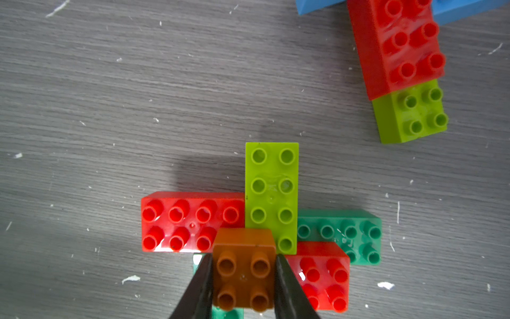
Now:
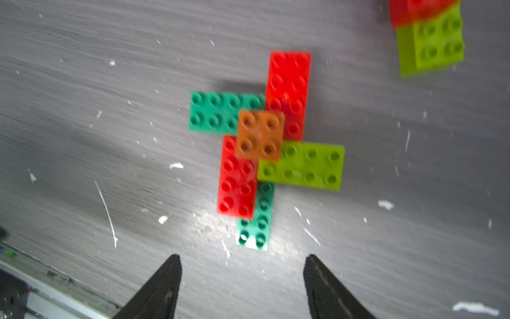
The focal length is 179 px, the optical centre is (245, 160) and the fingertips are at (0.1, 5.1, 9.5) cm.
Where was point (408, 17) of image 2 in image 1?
[388, 91]
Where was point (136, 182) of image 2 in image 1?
[77, 308]
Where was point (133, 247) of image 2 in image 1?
out of view
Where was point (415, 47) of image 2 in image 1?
[397, 120]
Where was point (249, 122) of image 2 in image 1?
[228, 265]
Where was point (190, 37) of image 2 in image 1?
[126, 114]
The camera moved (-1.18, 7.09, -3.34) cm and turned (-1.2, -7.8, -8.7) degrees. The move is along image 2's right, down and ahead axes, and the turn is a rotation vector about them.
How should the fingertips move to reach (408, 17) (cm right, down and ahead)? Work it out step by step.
Same point in image 1: (388, 91)
Lens distortion: small
Without the rotation = (388, 91) rotated by (1.2, 7.8, 8.7) degrees = (446, 105)
Parallax in y = 105 - 17 = 88 px
Pixels from centre = 105 - 160 = -55 px
Depth = (focal length * move down - pixels from centre * move ahead) / parallax = (179 * 7.09 - (-55) * (-3.34)) / 88 = (1269.11 - 183.7) / 88 = 1085.41 / 88 = 12.3 cm
Right of the camera: about 11.3 cm
Down from the camera: about -9.2 cm
From the fingertips = (right, down, depth) - fingertips = (11.3, -9.2, 12.3) - (0.1, 5.1, 9.5) = (11.2, -14.3, 2.8) cm
If I closed now, would that point be between the fingertips? no
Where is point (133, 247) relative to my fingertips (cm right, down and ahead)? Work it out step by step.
Same point in image 1: out of view, so can't triangulate
Depth: about 21.6 cm
Right of the camera: about -13.6 cm
Down from the camera: about 9.7 cm
From the fingertips = (right, down, depth) - fingertips = (-13.6, 9.7, 21.6) - (0.1, 5.1, 9.5) = (-13.7, 4.6, 12.1) cm
If I closed now, would that point be between the fingertips? no
